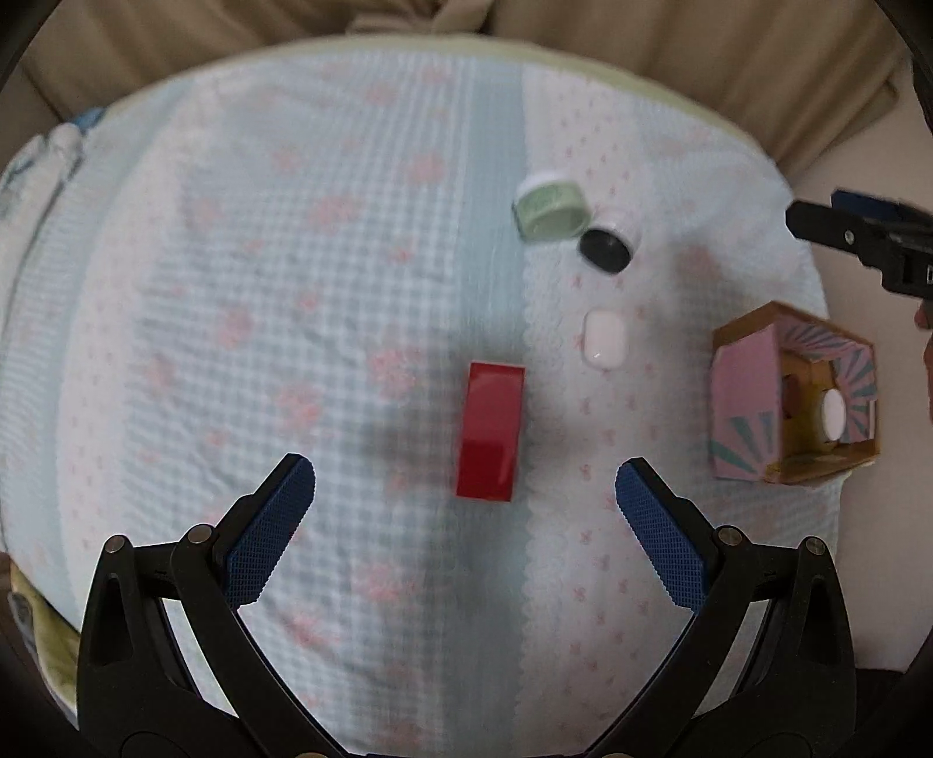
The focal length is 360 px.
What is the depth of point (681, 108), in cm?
48.7
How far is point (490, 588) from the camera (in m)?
0.277
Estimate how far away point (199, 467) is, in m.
0.262
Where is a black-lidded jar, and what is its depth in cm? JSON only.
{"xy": [608, 246], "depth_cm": 33.2}
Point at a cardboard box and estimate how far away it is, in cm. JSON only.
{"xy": [753, 409], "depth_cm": 27.9}
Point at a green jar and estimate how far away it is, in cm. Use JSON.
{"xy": [551, 211], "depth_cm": 31.1}
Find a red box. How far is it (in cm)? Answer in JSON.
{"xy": [490, 430], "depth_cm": 27.5}
